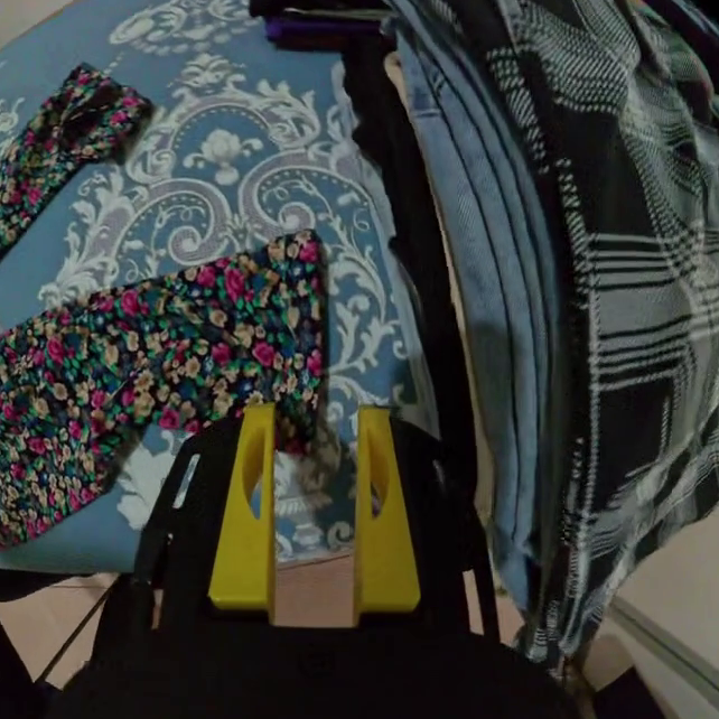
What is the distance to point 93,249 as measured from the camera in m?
0.229

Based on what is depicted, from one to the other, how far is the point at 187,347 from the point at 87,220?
190 mm

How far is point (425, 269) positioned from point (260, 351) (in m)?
0.137

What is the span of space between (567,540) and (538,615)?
78 millimetres

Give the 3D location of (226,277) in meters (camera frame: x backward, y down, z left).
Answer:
(-0.241, -0.070, 0.106)

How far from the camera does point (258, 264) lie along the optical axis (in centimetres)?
24.7

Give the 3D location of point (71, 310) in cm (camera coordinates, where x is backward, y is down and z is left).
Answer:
(-21.6, -6.0, 26.3)

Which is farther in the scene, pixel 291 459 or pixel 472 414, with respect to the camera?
pixel 291 459

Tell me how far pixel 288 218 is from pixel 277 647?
0.292 meters

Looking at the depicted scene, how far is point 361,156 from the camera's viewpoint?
25.6 cm

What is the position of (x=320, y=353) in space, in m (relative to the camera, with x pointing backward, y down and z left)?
(-0.248, -0.005, 0.030)

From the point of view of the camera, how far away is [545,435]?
0.416 ft

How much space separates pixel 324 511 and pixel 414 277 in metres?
0.198

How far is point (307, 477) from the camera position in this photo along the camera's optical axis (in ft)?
0.807

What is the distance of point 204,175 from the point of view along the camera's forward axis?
255 mm

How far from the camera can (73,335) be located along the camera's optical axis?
0.213 m

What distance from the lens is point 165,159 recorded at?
0.817 ft

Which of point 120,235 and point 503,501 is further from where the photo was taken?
point 120,235

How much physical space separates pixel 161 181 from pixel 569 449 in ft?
1.203

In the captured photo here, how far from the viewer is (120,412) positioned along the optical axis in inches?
8.42
